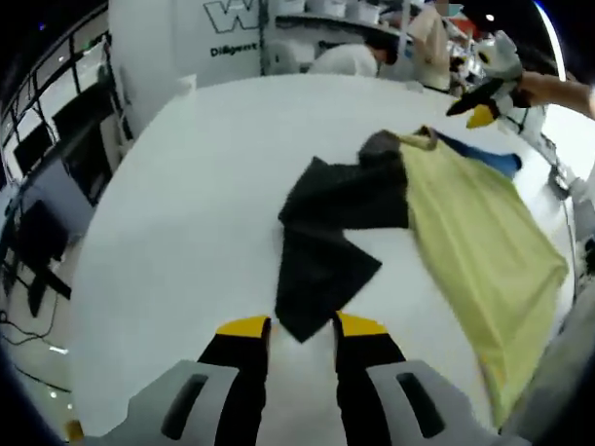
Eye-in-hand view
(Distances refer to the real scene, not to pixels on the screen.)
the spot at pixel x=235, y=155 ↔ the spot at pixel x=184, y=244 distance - 17.9 cm.
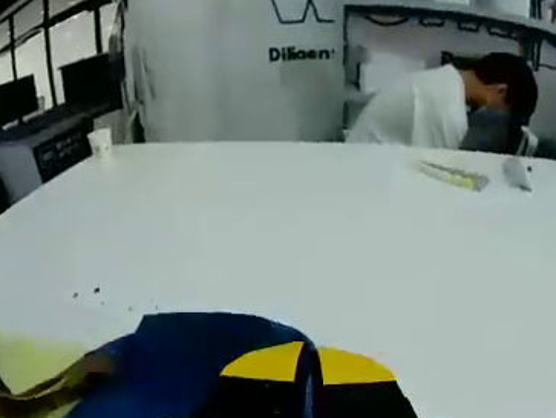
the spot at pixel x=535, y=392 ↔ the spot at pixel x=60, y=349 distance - 47.2 cm.
